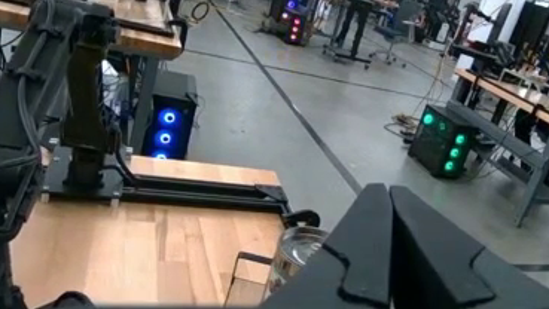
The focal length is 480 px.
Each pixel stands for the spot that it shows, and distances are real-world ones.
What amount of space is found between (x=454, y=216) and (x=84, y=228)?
2830mm

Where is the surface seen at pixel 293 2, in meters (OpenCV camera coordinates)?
(0.244, -1.821, 5.730)

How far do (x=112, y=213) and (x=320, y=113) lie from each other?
11.721 feet

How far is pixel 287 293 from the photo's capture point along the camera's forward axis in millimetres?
63

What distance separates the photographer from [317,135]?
3814 millimetres

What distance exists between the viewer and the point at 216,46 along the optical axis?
5303 millimetres

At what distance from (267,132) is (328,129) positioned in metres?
0.62

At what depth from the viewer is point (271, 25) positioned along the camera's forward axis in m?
5.98

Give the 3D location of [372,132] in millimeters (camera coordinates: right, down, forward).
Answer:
(885, -193, 4256)

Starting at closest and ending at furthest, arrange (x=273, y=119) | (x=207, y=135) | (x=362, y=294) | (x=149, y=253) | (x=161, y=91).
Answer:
(x=362, y=294) < (x=149, y=253) < (x=161, y=91) < (x=207, y=135) < (x=273, y=119)

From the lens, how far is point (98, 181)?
2.931ft

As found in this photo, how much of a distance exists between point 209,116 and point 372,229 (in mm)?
3554

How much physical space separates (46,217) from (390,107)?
449.0 cm

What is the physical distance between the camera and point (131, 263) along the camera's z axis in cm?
76.0

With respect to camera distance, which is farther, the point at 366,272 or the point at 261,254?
the point at 261,254

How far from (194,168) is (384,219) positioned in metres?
0.99

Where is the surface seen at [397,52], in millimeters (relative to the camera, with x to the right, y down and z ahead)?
(1516, -1246, 5734)

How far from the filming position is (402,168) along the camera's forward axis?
145.12 inches

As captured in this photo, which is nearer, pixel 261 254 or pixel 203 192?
pixel 261 254

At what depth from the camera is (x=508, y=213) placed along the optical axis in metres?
3.45

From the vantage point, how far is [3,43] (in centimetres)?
193.1

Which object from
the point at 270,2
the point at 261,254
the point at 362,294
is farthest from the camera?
the point at 270,2

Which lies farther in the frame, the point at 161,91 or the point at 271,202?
the point at 161,91
